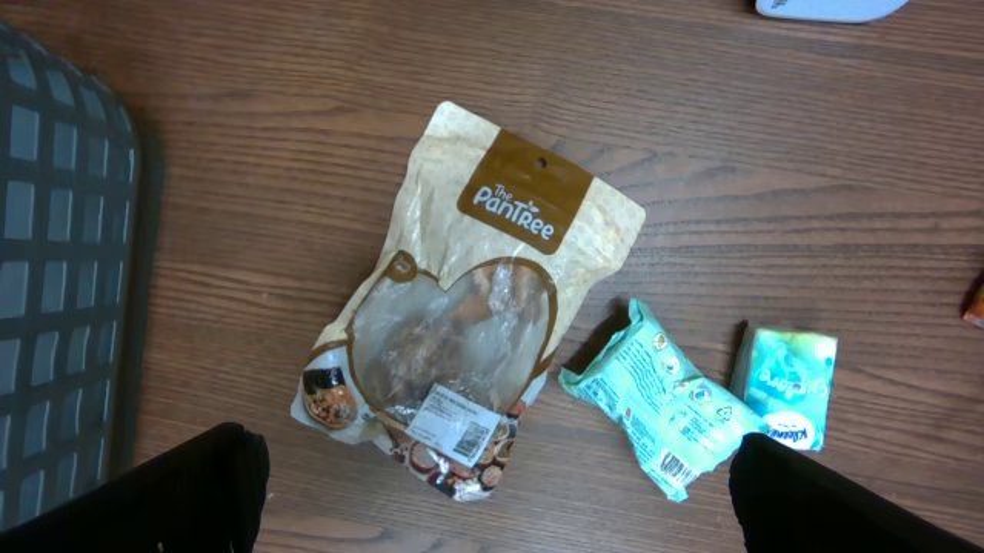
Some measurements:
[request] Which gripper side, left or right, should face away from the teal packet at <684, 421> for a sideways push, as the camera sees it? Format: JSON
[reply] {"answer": "left"}
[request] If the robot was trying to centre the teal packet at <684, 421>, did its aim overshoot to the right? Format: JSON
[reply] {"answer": "no"}
